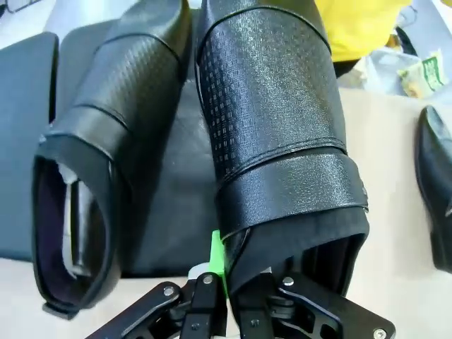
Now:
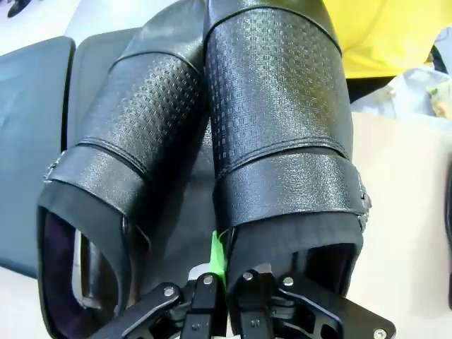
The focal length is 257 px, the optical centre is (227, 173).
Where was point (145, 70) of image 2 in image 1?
[125, 48]
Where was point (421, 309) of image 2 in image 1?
[406, 269]
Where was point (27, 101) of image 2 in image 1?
[16, 92]
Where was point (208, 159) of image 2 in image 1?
[183, 126]
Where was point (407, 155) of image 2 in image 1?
[372, 122]
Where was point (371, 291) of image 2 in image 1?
hidden
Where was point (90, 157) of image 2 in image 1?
[82, 114]
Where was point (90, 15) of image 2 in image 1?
[61, 22]
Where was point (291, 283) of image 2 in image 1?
on the gripper
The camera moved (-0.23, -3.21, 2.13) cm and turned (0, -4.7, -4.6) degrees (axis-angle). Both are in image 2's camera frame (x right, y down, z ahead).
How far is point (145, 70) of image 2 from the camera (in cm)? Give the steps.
Same point in image 1: (125, 48)
Lens distortion: too large to triangulate
Depth by eye ≈ 14.6 cm
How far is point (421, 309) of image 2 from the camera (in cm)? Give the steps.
Same point in image 1: (406, 269)
Lens distortion: too large to triangulate
Depth by eye ≈ 25.7 cm
